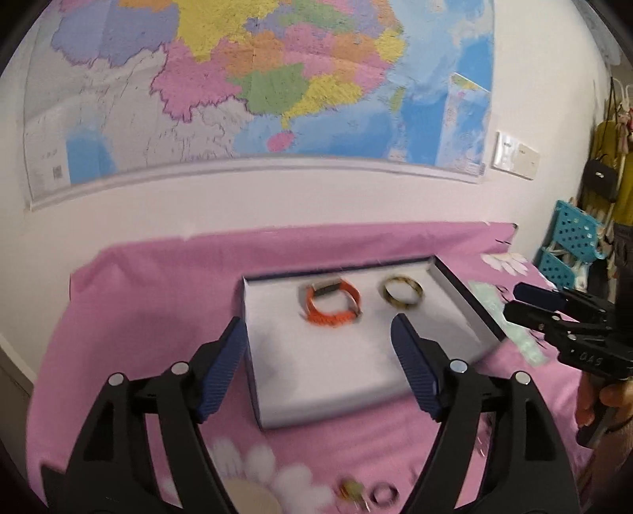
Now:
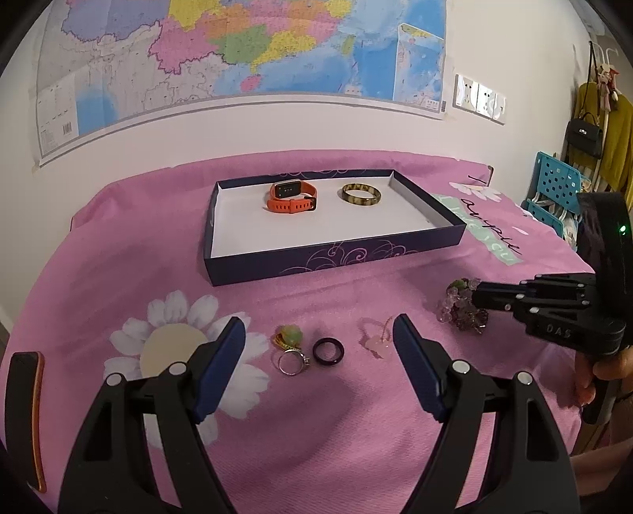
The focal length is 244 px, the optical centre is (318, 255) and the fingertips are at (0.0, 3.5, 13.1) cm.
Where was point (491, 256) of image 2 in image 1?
[522, 359]
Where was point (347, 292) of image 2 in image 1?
[400, 433]
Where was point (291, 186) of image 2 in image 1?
[330, 286]
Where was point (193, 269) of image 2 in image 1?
[237, 411]
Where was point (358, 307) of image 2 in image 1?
[410, 449]
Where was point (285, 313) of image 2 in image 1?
[344, 463]
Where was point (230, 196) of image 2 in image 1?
[259, 292]
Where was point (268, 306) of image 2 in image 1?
[326, 456]
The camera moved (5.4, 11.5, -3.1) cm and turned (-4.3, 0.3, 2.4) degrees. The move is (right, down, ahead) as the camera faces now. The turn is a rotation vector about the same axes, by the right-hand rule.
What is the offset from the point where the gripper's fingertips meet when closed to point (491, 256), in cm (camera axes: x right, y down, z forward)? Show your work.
In image 1: (522, 359)
Lens distortion: too large to triangulate
Depth: about 26.5 cm
Right of the camera: about 23.0 cm
Down from the camera: about 0.1 cm
Offset = (right, down, depth) - fingertips = (23.0, 0.1, 26.5) - (0.0, 3.5, 13.1) = (23.0, -3.4, 13.4) cm
Would closing now pinch that exact spot? no
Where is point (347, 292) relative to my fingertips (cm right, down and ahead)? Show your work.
In image 1: (400, 433)
Lens distortion: too large to triangulate
Depth: about 21.2 cm
Right of the camera = (x - centre x) * depth / focal length = (347 - 318) * 21.2 / 244 = 2.5 cm
Down from the camera = (y - centre y) * depth / focal length = (292 - 255) * 21.2 / 244 = 3.2 cm
Offset = (right, down, depth) - fingertips = (2.5, 3.2, 21.2) - (0.0, 3.5, 13.1) = (2.5, -0.3, 8.1) cm
Would closing now pinch that exact spot? no
